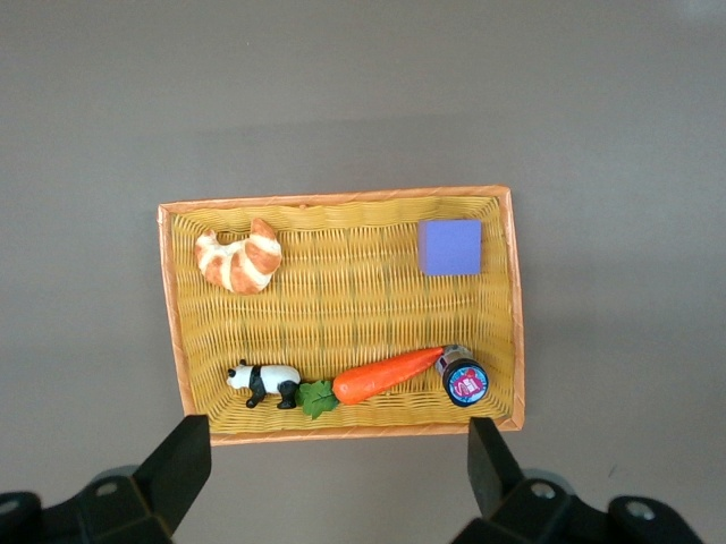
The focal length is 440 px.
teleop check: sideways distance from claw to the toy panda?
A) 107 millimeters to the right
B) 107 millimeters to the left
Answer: B
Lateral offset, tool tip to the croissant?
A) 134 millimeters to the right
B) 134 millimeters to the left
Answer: B
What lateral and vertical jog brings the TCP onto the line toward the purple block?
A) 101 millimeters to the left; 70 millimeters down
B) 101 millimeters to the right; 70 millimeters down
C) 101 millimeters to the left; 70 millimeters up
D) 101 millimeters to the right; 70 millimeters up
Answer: D
